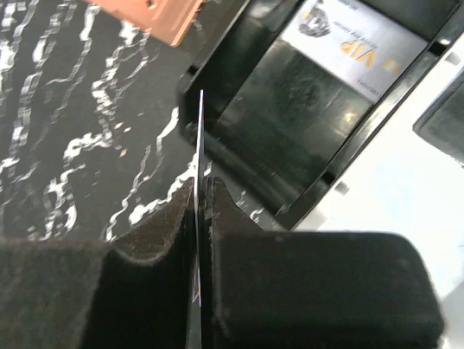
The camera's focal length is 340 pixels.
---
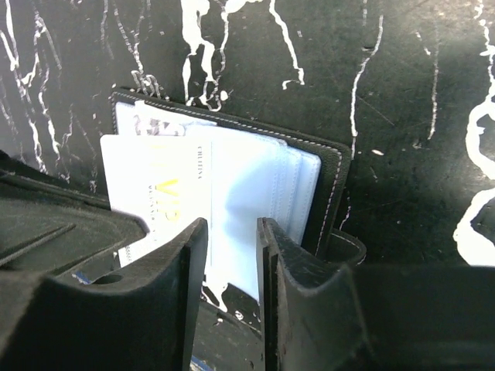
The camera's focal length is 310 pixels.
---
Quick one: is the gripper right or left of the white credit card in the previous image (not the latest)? left
